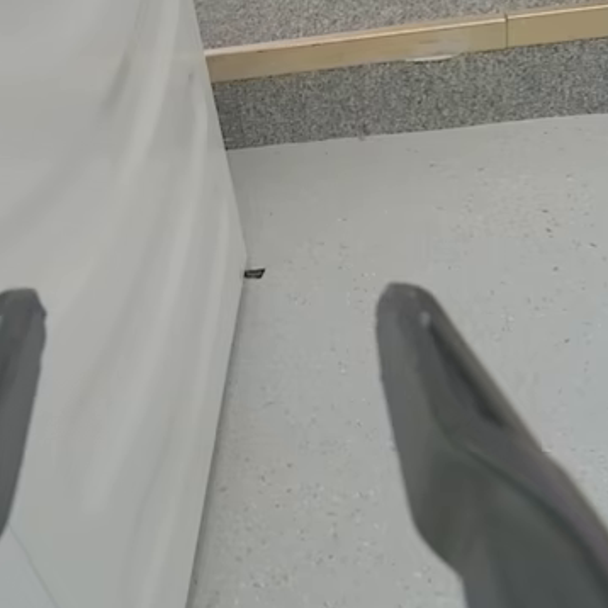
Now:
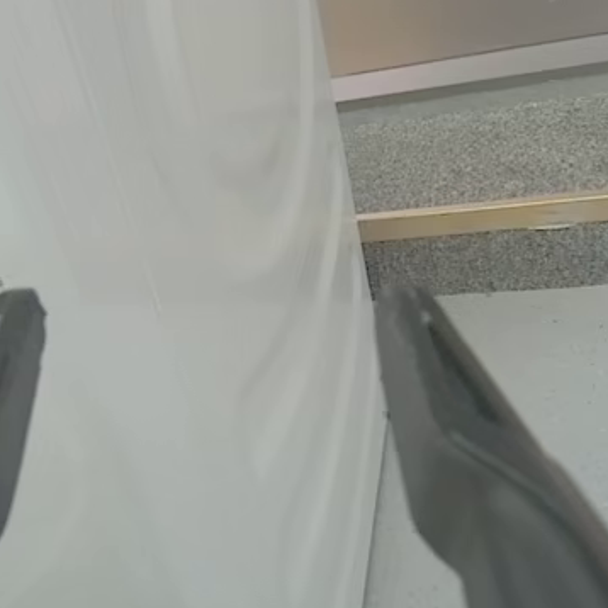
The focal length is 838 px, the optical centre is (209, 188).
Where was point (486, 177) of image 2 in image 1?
[361, 5]
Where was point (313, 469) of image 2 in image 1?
[125, 347]
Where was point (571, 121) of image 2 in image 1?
out of view
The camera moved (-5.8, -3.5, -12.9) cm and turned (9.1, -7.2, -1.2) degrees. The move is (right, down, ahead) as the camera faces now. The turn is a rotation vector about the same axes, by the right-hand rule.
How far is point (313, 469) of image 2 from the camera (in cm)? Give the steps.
Same point in image 1: (125, 347)
Lens distortion: small
With the camera's turn undone = (125, 347) rotated by (-9.1, 7.2, 1.2) degrees = (225, 489)
Shift in x = 225 − 313 = -88 px
Pixels from centre = 225 − 209 = 16 px
Depth = (focal length × move right − pixels from centre × move ahead) / shift = (838 × (-5.8) − 16 × (-12.9)) / (-88) = (-4860.4 − (-206.4)) / (-88) = -4654 / (-88) = 52.9 cm
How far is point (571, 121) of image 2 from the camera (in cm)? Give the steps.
Same point in image 1: out of view, so can't triangulate
Depth ≈ 103.0 cm
